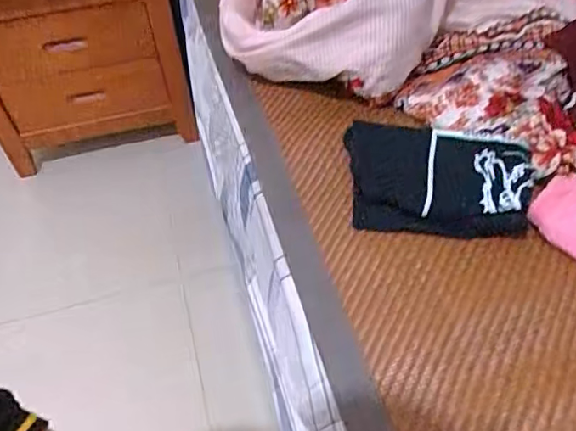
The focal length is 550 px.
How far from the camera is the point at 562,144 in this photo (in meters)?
0.694

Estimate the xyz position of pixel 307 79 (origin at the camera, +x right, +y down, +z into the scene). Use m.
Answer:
(0.027, -0.191, 0.765)

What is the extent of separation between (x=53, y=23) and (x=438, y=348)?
42.15 inches

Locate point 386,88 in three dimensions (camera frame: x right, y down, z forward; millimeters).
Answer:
(134, -171, 736)

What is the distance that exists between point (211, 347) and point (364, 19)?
0.997m

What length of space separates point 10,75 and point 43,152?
25.2 centimetres

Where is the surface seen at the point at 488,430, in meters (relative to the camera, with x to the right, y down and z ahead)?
(0.184, 0.197, 0.500)

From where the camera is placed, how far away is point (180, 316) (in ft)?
4.597

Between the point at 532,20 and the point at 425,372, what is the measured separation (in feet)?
1.711

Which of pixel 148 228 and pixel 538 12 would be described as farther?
pixel 148 228

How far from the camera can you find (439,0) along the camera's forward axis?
70.2 centimetres

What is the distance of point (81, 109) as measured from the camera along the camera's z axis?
4.622 feet

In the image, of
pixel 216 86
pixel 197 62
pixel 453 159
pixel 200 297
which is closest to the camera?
pixel 453 159

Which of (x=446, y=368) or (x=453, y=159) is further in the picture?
(x=453, y=159)

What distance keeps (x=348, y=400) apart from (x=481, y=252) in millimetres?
231

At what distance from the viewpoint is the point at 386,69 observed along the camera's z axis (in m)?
0.718

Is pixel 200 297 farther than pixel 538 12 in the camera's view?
Yes

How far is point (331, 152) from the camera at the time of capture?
2.407 ft

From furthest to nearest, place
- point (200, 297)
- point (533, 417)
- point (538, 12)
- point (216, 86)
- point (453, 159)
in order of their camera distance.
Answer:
point (200, 297) → point (216, 86) → point (538, 12) → point (453, 159) → point (533, 417)

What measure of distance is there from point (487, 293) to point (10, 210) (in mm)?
1414

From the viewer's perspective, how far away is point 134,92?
4.548ft

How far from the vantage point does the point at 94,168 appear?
5.139ft

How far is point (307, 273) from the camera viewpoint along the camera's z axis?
636mm
